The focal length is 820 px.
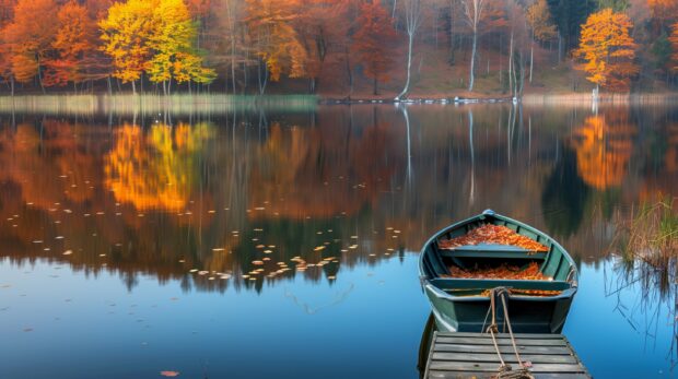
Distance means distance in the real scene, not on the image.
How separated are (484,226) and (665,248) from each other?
2.52 meters

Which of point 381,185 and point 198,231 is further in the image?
point 381,185

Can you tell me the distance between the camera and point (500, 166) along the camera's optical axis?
2580cm

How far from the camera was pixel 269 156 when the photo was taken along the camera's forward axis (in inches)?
1093

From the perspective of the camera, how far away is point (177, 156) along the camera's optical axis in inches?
1092

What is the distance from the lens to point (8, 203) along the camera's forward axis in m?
18.1

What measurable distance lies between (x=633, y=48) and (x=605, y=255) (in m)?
71.9

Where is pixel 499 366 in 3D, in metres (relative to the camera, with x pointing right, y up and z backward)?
(1.34, -1.48, -6.84)

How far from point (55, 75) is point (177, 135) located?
37607 millimetres

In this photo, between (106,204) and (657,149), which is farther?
(657,149)

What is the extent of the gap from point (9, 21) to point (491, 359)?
245 ft

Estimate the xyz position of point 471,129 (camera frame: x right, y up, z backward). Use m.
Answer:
(6.51, 2.95, -40.12)

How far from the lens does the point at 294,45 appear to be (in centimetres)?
6812

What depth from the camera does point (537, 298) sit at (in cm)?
780

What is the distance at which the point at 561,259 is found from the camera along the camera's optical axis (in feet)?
33.1

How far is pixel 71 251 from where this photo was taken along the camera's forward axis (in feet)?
43.1

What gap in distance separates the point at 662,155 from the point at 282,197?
15.4 meters

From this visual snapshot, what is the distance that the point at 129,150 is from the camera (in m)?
30.2

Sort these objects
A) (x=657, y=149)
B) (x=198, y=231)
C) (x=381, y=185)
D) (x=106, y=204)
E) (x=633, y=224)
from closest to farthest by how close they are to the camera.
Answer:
(x=633, y=224) < (x=198, y=231) < (x=106, y=204) < (x=381, y=185) < (x=657, y=149)

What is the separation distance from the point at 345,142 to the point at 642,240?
22242 mm

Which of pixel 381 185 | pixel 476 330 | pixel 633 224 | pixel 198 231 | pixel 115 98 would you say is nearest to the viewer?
pixel 476 330

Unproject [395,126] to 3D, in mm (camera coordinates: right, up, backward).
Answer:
(2924, 3293, -42531)
